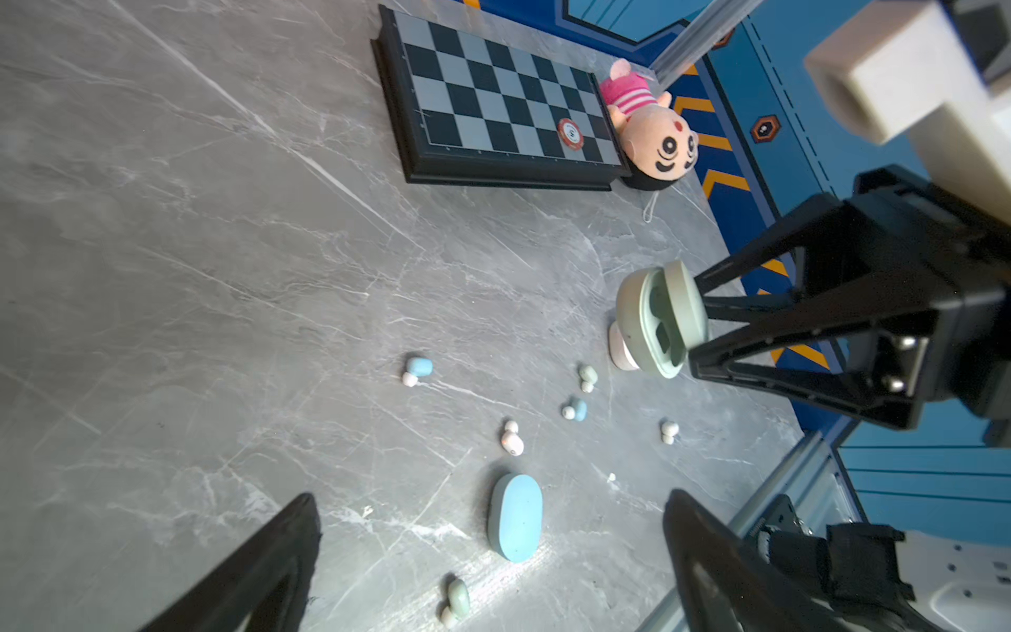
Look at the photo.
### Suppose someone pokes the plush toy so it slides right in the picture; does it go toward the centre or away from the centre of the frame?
Away from the centre

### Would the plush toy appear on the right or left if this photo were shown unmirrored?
Right

